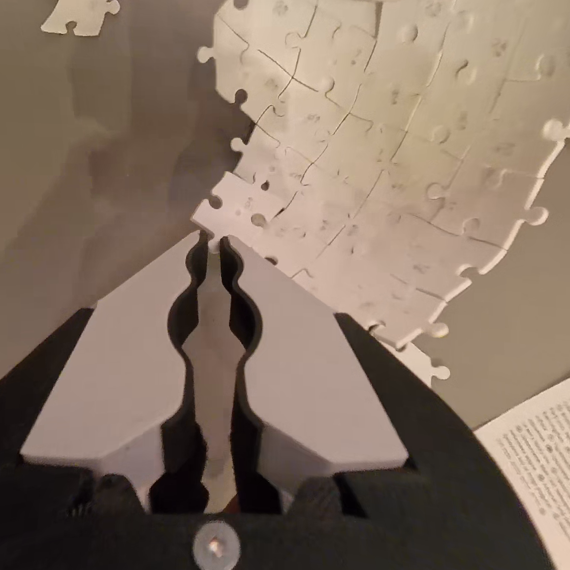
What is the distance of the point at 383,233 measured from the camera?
161 mm

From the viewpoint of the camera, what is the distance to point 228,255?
12.2cm

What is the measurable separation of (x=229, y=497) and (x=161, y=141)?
16.0 cm

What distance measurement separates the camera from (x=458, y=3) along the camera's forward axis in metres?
0.128

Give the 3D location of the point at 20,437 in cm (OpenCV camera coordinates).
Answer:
(-4.4, 2.6, 6.0)

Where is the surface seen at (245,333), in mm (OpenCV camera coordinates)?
(-12, 13, 107)

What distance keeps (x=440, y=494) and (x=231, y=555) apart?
0.033m

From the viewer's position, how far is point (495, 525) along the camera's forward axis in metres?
0.063

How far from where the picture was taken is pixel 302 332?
0.092 metres

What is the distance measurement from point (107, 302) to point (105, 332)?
0.011 metres

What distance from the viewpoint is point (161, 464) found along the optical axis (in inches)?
2.74

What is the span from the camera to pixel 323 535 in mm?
53

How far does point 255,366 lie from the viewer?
81 mm

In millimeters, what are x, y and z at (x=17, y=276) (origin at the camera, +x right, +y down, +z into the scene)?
(-121, -3, 159)

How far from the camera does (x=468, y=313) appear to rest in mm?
189
